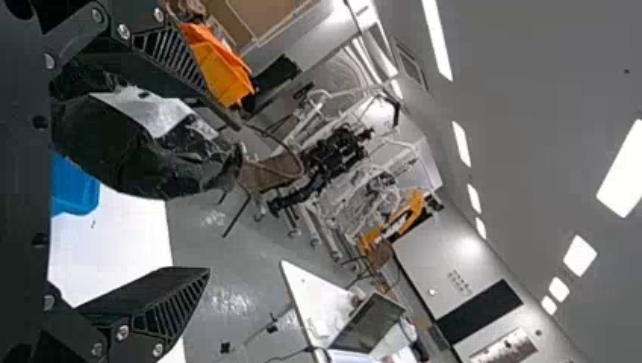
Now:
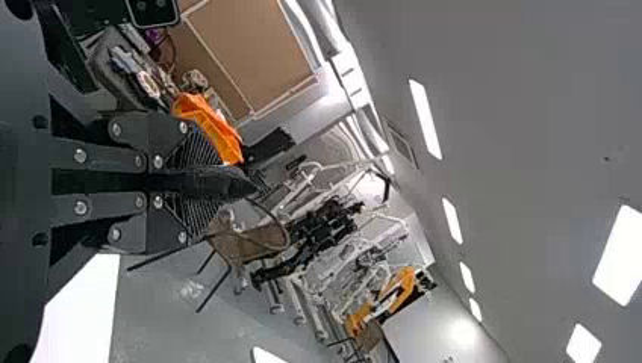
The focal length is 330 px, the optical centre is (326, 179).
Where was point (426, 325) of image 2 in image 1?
[433, 243]
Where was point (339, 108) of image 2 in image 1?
[345, 30]
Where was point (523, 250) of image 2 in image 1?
[531, 169]
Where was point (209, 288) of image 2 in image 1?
[231, 216]
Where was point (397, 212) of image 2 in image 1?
[407, 137]
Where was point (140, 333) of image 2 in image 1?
[176, 256]
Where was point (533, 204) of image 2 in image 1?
[545, 124]
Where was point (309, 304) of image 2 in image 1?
[323, 228]
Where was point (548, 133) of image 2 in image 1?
[568, 47]
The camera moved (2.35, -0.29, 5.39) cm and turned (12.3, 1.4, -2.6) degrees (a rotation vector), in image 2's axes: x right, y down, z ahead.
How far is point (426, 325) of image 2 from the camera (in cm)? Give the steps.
Match in image 1: (433, 243)
Lens distortion: small
With the camera's turn undone = (433, 243) rotated by (-12.3, -1.4, 2.6) degrees = (426, 325)
Disparity in x = 426 − 426 = 0 px, too small to triangulate
Depth ≈ 809.0 cm
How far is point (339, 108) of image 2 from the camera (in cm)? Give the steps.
Match in image 1: (345, 30)
Lens distortion: small
With the camera's turn undone = (345, 30) rotated by (-12.3, -1.4, 2.6) degrees = (341, 110)
Disparity in x = 341 − 339 = 2 px, too small to triangulate
Depth ≈ 560.7 cm
